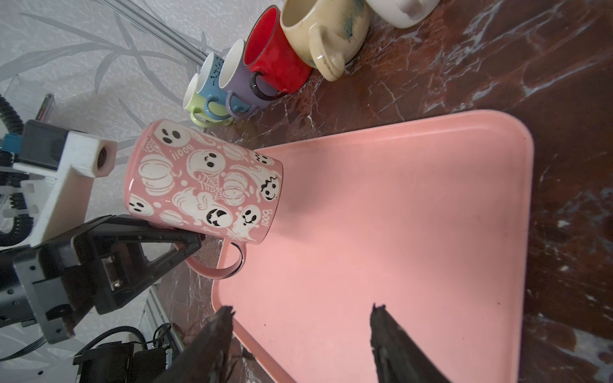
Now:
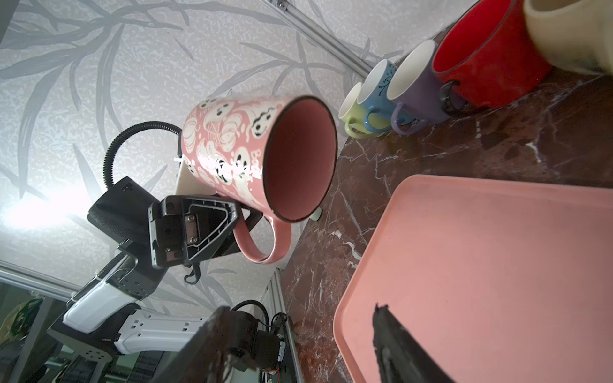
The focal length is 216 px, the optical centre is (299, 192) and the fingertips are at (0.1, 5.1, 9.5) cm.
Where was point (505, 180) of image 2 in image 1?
[298, 141]
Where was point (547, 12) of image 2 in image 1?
[288, 27]
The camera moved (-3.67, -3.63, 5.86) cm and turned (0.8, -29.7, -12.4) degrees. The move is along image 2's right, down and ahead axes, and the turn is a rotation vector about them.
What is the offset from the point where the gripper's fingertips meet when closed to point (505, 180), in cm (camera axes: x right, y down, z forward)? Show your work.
Match in image 1: (298, 141)
Lens distortion: small
Corrected for the turn = (298, 141) rotated by (-0.8, 29.7, 12.4) degrees = (433, 151)
Parallax in x = 433 - 505 = -72 px
Pixels from centre = 433 - 299 = 134 px
Depth = (focal length * move right - pixels from centre * move ahead) / parallax = (216 * (-3.67) - 134 * 5.86) / (-72) = (-792.72 - 785.24) / (-72) = -1577.96 / (-72) = 21.9 cm
Right of the camera = (x - centre x) * depth / focal length = (505 - 299) * 21.9 / 216 = 20.9 cm
Down from the camera = (y - centre y) * depth / focal length = (180 - 192) * 21.9 / 216 = -1.2 cm
Offset = (right, down, depth) - fingertips = (20.9, -1.2, 21.9) - (0.1, 5.1, 9.5) = (20.8, -6.3, 12.4) cm
Between the fingers? no
